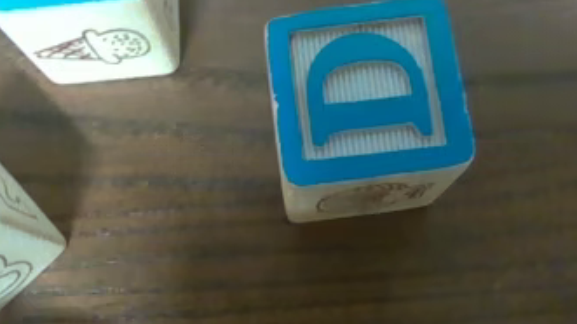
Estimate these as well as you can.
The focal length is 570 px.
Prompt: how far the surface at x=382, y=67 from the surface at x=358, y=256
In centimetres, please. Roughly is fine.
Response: 4

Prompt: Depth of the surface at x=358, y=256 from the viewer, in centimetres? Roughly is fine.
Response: 12

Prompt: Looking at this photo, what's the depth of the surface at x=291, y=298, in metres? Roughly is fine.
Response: 0.11

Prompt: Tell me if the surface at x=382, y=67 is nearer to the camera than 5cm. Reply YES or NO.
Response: NO

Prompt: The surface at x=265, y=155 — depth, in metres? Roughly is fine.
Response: 0.12

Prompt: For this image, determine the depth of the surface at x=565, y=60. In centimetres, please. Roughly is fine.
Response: 13

